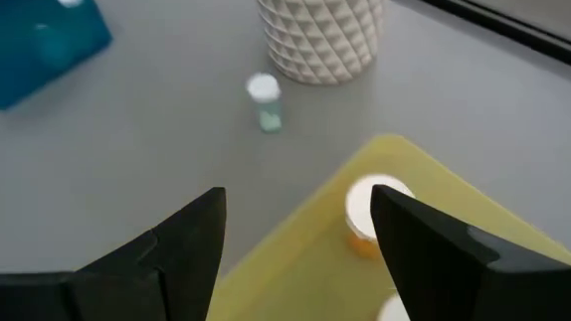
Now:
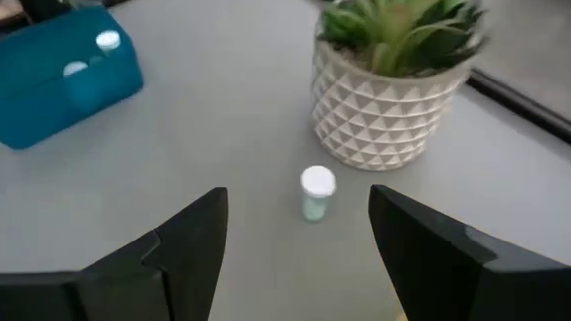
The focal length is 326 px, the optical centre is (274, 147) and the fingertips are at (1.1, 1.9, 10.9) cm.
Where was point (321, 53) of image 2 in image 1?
out of view
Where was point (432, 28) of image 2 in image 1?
out of view
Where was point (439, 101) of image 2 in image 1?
out of view
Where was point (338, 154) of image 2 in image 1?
[291, 72]
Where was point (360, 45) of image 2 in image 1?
out of view
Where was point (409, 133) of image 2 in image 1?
[347, 37]
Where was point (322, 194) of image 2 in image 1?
[266, 97]
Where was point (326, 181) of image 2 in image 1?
[269, 84]
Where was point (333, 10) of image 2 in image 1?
out of view
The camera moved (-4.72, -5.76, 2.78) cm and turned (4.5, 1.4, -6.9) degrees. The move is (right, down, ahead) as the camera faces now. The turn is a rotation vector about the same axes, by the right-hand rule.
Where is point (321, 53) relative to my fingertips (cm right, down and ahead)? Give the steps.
Match in image 1: out of view, so can't triangulate
Estimated depth ≈ 26.3 cm
Right of the camera = (x - centre x) × depth / focal length = (321 - 274) × 26.3 / 326 = 3.8 cm
Down from the camera = (y - centre y) × depth / focal length = (53 - 147) × 26.3 / 326 = -7.6 cm
From the fingertips = (right, down, depth) - fingertips = (3.8, -7.6, 26.3) - (1.1, 1.9, 10.9) = (2.7, -9.5, 15.4) cm
Between the fingers? no
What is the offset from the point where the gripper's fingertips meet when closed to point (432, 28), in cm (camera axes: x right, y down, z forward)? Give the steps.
Match in image 1: out of view, so can't triangulate
Estimated depth ≈ 21.4 cm
Right of the camera ≈ 10.5 cm
Down from the camera ≈ -7.9 cm
From the fingertips = (right, down, depth) - fingertips = (10.5, -7.9, 21.4) - (1.1, 1.9, 10.9) = (9.4, -9.8, 10.5) cm
Between the fingers? no
